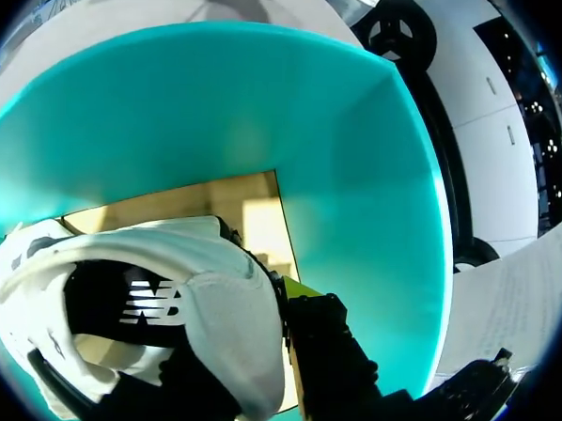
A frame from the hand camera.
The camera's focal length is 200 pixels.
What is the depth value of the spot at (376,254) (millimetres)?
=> 89 millimetres
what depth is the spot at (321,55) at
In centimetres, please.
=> 4.4 centimetres
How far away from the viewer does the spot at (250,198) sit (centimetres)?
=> 16.7 centimetres
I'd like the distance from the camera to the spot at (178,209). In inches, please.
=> 5.7 inches
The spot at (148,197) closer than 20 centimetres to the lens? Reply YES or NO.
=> YES
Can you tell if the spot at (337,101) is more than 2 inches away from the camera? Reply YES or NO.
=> YES
